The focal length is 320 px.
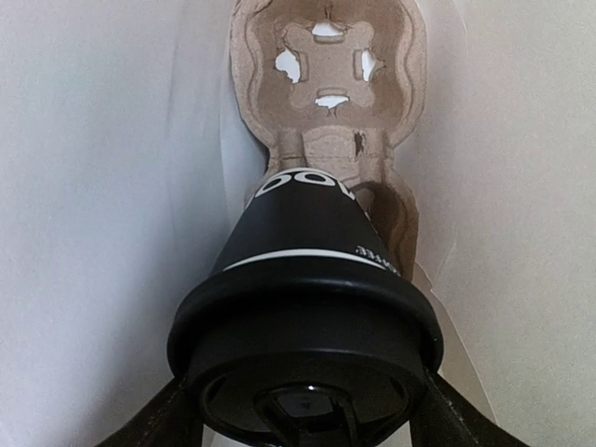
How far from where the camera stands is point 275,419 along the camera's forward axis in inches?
3.01

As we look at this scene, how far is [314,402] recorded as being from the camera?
0.243 ft

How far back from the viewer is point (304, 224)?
0.097 metres

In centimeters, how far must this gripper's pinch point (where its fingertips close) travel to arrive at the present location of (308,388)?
2.7

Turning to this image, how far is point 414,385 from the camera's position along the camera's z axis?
7.0cm

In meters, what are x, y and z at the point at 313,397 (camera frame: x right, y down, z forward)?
(0.003, 0.045, 0.072)

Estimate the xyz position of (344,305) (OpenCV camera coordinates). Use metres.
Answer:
(0.010, 0.020, 0.071)

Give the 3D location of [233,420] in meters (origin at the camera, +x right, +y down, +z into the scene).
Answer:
(-0.021, 0.060, 0.080)

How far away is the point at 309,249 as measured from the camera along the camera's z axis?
0.081 m

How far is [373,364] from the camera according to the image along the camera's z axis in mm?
64

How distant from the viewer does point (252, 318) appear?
7.0 cm

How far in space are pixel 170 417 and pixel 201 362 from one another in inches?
0.86

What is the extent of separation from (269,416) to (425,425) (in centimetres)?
4.7

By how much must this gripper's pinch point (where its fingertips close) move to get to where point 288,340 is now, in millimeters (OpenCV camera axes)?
(-5, -29, -28)

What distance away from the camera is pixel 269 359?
6.3cm

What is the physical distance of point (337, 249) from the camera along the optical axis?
0.084 meters

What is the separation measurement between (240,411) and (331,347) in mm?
40

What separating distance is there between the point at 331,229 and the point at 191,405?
0.230 ft

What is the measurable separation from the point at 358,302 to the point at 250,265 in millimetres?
28
